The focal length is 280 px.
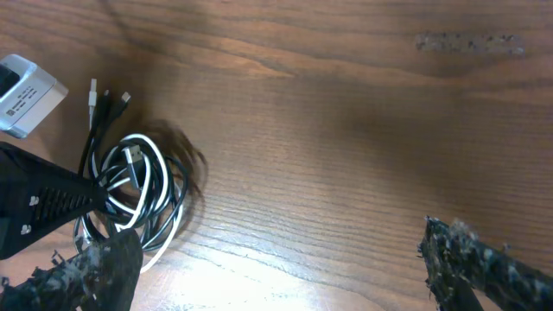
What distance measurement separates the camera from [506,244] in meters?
0.205

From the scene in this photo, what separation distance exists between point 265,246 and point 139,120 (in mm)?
166

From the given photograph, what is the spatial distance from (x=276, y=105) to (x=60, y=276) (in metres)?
0.203

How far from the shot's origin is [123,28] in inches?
11.12

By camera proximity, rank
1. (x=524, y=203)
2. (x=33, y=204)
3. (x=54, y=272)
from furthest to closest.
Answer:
(x=524, y=203) → (x=33, y=204) → (x=54, y=272)

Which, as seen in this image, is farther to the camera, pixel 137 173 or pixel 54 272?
pixel 137 173

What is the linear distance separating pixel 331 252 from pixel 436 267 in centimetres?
14.3

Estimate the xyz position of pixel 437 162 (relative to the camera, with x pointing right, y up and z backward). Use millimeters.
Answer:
(129, -7, -220)

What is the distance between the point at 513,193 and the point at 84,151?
1.203ft

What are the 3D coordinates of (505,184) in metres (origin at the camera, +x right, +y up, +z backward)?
(0.175, -0.023, -0.211)

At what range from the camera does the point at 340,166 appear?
23.1cm

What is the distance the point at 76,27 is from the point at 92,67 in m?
0.053

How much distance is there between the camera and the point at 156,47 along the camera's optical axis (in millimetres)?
273

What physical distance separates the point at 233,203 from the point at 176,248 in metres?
0.064

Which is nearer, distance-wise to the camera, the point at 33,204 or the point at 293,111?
the point at 33,204

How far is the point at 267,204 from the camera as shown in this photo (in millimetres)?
236

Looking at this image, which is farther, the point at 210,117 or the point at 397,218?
the point at 210,117

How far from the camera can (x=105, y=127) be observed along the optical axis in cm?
26.8

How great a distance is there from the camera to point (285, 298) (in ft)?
0.734

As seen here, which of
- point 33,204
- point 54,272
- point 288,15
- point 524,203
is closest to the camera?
point 54,272

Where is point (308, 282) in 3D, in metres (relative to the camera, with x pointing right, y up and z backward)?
(0.027, -0.102, -0.223)

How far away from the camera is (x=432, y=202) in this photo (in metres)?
0.217

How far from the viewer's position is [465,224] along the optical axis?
0.211m
